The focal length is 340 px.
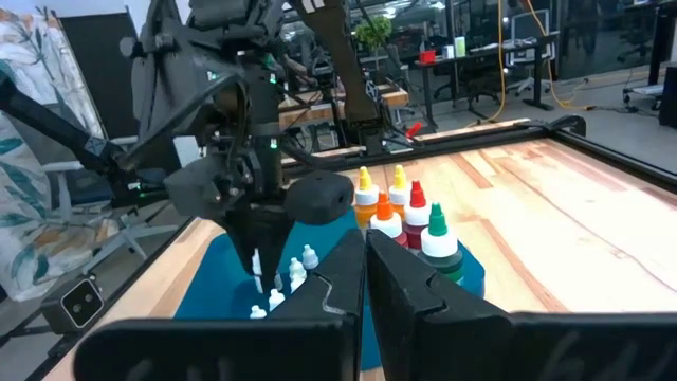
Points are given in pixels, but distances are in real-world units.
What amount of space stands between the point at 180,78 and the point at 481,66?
14.706 ft

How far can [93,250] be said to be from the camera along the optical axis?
2.197 m

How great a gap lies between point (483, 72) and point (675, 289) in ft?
14.245

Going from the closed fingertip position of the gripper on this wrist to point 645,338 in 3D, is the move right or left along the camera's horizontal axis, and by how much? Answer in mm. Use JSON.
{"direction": "right", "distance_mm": 21}

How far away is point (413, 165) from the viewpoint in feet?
2.372

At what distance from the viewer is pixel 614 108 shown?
374.3 centimetres

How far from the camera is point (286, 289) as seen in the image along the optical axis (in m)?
0.393

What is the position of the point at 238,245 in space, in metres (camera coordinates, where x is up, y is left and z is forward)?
(-0.053, 0.097, 0.340)

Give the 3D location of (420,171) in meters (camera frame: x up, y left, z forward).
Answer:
(0.038, -0.164, 0.675)

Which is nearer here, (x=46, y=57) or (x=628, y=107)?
(x=46, y=57)

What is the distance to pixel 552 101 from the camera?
4.334m

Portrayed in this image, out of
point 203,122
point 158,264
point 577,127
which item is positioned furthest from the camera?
point 577,127

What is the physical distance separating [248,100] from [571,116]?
0.736m

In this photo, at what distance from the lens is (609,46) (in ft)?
14.560

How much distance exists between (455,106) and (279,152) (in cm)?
457.2

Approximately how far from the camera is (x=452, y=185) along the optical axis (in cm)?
58.7

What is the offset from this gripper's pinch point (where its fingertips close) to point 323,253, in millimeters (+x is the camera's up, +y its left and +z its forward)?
(-56, 27, 304)

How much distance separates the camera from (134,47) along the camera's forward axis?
0.238 m

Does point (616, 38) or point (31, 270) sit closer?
point (31, 270)

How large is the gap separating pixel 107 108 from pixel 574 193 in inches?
97.45

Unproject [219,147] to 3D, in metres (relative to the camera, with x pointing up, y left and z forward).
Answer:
(0.037, 0.098, 0.286)

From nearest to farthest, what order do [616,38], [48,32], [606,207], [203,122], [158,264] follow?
1. [203,122]
2. [606,207]
3. [158,264]
4. [48,32]
5. [616,38]

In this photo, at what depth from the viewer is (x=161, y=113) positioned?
9.42 inches

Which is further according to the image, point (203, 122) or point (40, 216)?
point (40, 216)

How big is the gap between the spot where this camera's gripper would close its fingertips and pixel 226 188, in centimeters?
18.0

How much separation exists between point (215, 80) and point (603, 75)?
5847 mm

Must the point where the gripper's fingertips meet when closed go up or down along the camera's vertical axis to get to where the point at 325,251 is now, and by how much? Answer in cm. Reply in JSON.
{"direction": "down", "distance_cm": 5.3}
